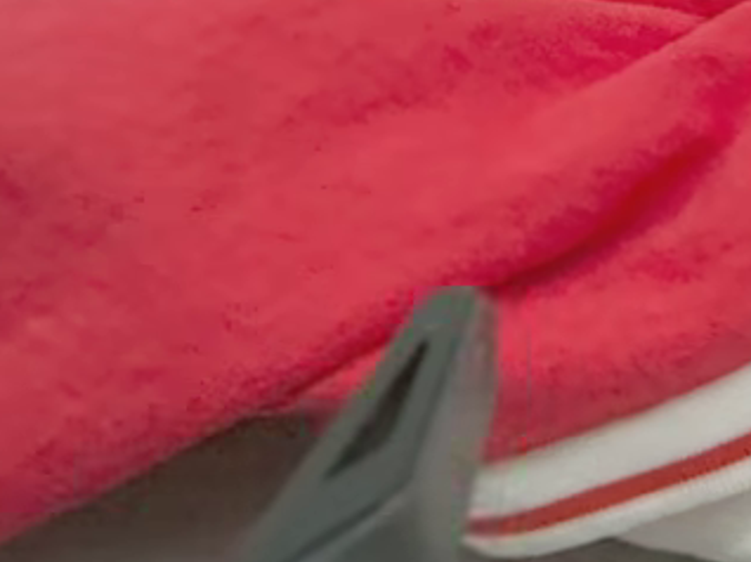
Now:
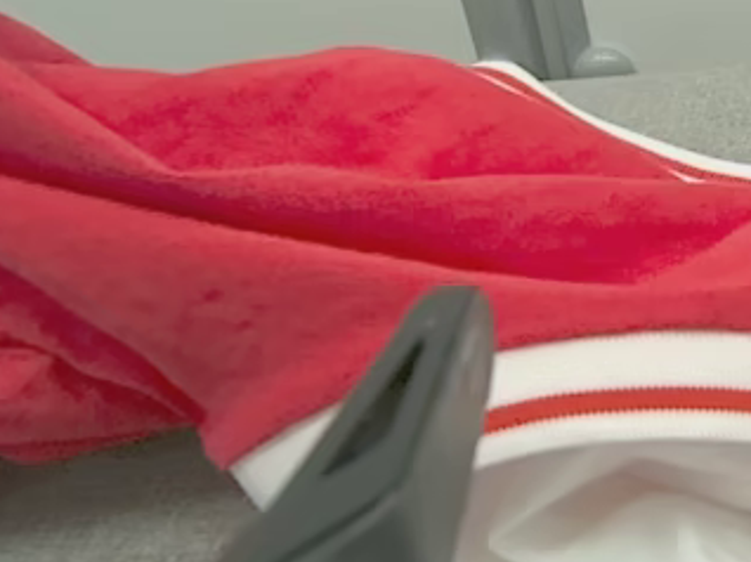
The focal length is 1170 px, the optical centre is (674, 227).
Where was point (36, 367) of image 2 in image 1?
moved
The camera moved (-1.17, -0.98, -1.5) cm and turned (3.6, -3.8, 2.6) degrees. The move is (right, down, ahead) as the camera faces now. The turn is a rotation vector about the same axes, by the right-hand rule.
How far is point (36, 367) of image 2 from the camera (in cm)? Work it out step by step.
Same point in image 1: it moved, so can't triangulate
Depth ≈ 21.5 cm
